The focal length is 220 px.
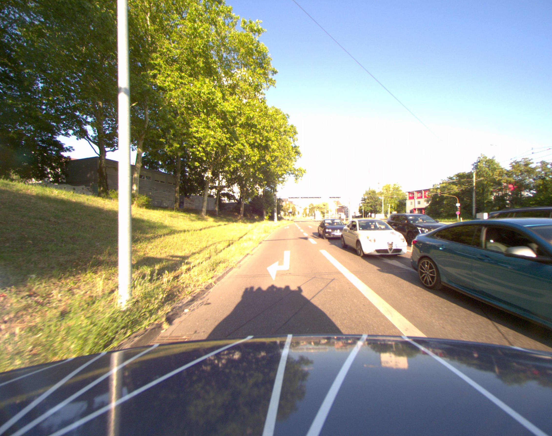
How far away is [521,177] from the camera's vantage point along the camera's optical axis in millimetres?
39255

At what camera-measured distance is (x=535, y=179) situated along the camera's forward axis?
38409 millimetres

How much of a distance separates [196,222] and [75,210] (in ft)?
33.1

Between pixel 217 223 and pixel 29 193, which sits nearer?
pixel 29 193

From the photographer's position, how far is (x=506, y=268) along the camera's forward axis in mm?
2541

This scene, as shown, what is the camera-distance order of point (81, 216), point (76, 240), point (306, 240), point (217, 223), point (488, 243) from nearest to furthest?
point (488, 243) < point (76, 240) < point (81, 216) < point (306, 240) < point (217, 223)

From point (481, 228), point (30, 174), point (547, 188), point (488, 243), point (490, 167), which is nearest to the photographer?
point (488, 243)

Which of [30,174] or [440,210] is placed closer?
[30,174]

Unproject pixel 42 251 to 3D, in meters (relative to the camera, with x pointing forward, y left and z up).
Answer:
(6.07, 5.92, -0.87)

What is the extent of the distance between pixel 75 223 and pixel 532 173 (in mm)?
64878

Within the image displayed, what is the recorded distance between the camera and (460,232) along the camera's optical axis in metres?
3.72

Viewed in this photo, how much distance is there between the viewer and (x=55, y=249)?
21.1 ft

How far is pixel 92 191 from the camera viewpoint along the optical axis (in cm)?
2849

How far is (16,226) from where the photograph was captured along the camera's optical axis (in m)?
7.28

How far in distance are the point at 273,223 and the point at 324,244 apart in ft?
92.6

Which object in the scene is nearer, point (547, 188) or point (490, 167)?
point (547, 188)

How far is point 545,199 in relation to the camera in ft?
110

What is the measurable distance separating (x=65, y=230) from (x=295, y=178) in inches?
1655

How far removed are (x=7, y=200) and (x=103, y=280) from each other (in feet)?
24.5

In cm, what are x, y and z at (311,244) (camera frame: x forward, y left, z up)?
(1334, -222, -165)

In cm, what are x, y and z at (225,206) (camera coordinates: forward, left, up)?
(5169, 1126, 251)

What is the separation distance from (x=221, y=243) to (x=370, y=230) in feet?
27.1

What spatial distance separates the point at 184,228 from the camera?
15.6 m
